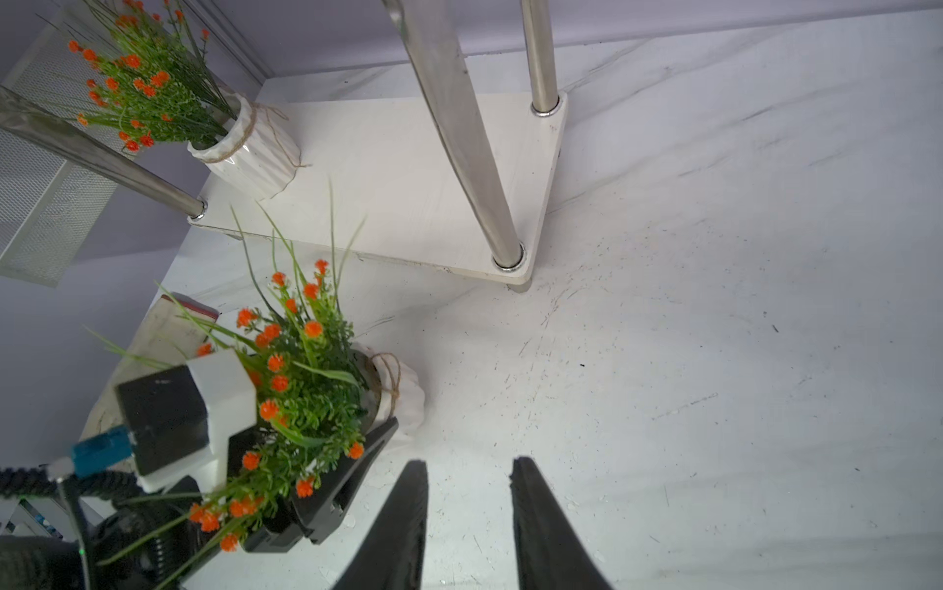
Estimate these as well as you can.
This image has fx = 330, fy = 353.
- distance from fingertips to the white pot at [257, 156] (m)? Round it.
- 0.44 m
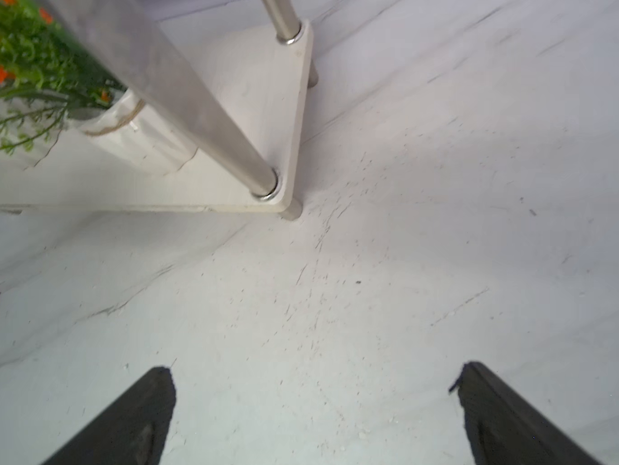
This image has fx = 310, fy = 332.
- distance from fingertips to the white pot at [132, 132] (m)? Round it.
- 0.24 m
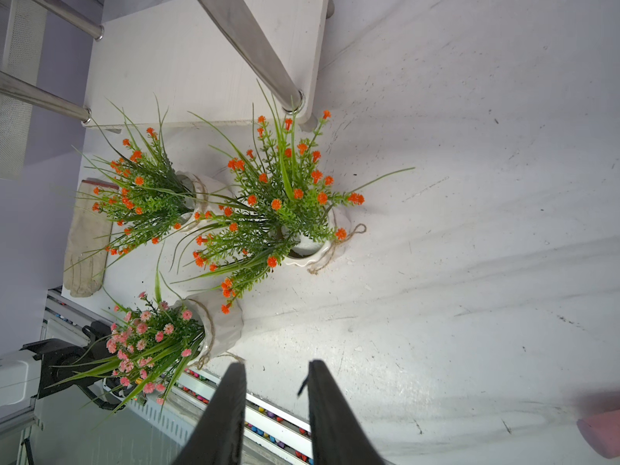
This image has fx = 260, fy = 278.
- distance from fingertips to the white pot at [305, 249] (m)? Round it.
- 0.22 m
